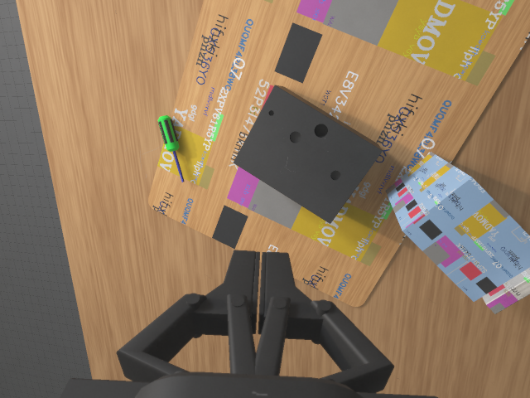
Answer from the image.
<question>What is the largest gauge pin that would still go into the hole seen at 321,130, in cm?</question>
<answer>1.2</answer>
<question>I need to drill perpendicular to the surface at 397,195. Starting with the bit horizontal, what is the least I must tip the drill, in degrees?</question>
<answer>0</answer>
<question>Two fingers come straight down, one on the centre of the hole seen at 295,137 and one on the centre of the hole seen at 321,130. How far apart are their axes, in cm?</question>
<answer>2.5</answer>
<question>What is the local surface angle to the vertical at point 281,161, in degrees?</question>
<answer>90</answer>
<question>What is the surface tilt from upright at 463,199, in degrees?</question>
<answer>90</answer>
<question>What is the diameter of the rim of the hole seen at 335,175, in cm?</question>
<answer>1.0</answer>
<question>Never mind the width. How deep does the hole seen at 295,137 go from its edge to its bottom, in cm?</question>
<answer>0.4</answer>
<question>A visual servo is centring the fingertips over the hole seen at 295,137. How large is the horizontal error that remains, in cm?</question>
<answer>3.4</answer>
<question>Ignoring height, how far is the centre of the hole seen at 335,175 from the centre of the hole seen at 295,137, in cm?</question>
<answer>5.3</answer>
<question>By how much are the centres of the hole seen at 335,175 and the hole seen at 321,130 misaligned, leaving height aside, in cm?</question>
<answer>4.5</answer>
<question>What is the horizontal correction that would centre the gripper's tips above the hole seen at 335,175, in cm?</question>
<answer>2.5</answer>
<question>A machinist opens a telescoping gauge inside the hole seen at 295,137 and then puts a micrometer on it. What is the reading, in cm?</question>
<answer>1.1</answer>
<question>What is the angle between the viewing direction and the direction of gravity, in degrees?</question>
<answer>21</answer>
